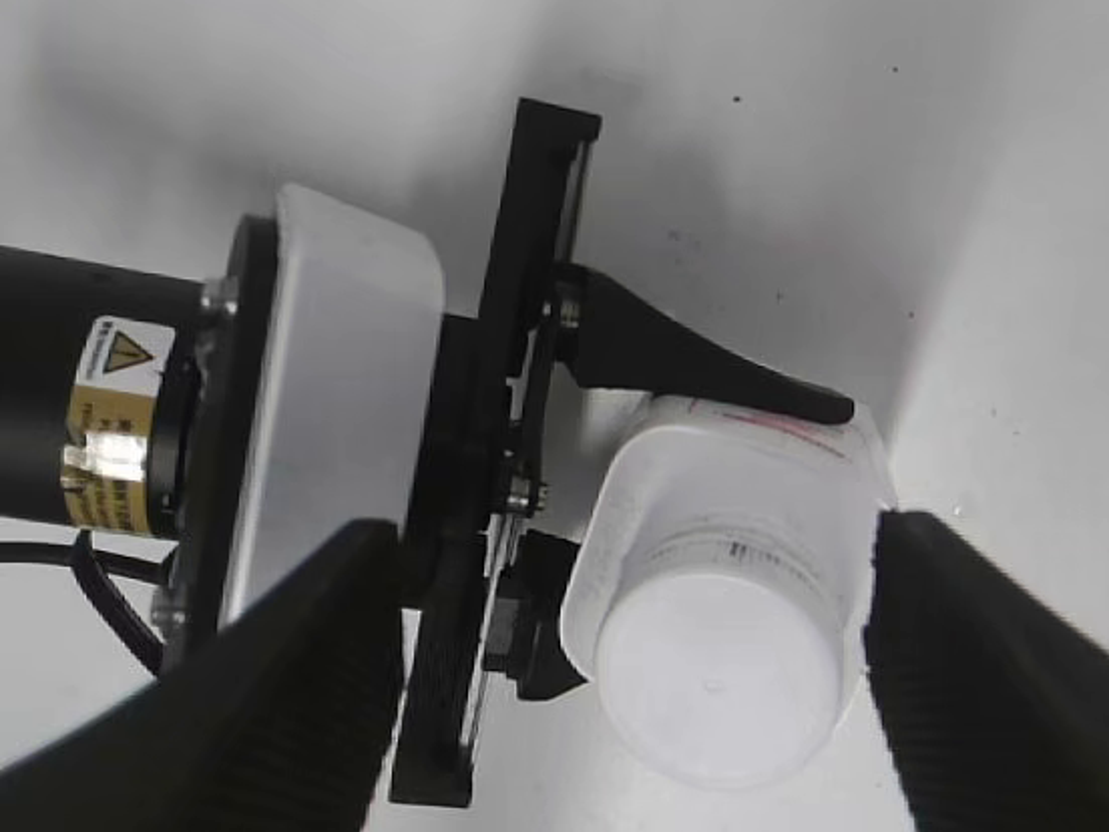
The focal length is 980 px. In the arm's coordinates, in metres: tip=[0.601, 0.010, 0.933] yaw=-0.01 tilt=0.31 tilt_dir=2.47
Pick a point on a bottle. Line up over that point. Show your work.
Bottle: pixel (754, 489)
Spot straight below the gripper: (711, 447)
Error right in the image ~ 0.008 m
Error up in the image ~ -0.006 m
Image right, in the arm's axes = (cos(yaw), sin(yaw)) = (cos(-0.01), sin(-0.01)) = (1.000, -0.010)
Image up, in the arm's axes = (-sin(yaw), cos(yaw)) = (0.010, 1.000)
Move = error right * image right + error up * image up = 0.008 * (1.000, -0.010) + (-0.006) * (0.010, 1.000) = (0.008, -0.006) m
New position = tip + move = (0.601, 0.010) + (0.008, -0.006) = (0.609, 0.004) m
Length of the move = sqrt(0.008**2 + (-0.006)**2) = 0.010 m
Lined up before the move (within 0.02 m)? 0.010 < 0.02, so yes
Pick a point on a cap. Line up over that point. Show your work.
Cap: pixel (720, 674)
Spot straight below the gripper: (711, 447)
Error right in the image ~ 0.007 m
Error up in the image ~ -0.026 m
Image right, in the arm's axes = (cos(yaw), sin(yaw)) = (cos(-0.01), sin(-0.01)) = (1.000, -0.010)
Image up, in the arm's axes = (-sin(yaw), cos(yaw)) = (0.010, 1.000)
Move = error right * image right + error up * image up = 0.007 * (1.000, -0.010) + (-0.026) * (0.010, 1.000) = (0.007, -0.026) m
New position = tip + move = (0.601, 0.010) + (0.007, -0.026) = (0.608, -0.016) m
Length of the move = sqrt(0.007**2 + (-0.026)**2) = 0.027 m
Lined up before the move (within 0.02 m)? 0.027 >= 0.02, so no
